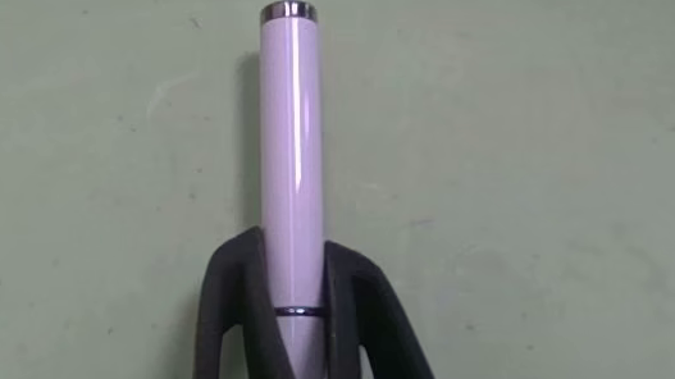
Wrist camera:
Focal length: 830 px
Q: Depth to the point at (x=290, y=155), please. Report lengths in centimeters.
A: I'd estimate 11.8 centimeters.
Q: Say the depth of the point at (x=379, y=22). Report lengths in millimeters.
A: Maybe 143 millimeters.
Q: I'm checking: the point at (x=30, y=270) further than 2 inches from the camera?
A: yes
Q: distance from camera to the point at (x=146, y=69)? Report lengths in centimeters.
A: That's 13.5 centimeters.
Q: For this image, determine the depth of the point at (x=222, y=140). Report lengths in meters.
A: 0.133 meters, roughly.
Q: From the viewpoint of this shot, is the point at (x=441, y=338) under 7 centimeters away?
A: no
